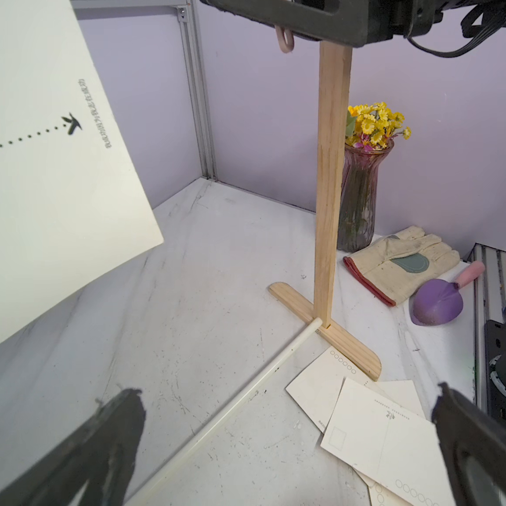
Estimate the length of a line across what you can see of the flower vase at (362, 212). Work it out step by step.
Real size ≈ 19.8 cm
Edges: (359, 249), (369, 151)
Apparent size = √((369 - 359)² + (249 - 151)²) = 99 px
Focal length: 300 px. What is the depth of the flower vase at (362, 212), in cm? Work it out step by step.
Depth = focal length · real size / apparent size = 300 · 19.8 / 99 = 60.0 cm
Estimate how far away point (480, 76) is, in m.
0.513
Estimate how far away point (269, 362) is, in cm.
44.0
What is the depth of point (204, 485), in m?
0.328
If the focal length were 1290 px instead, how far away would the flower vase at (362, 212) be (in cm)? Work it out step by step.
Depth = focal length · real size / apparent size = 1290 · 19.8 / 99 = 258.0 cm
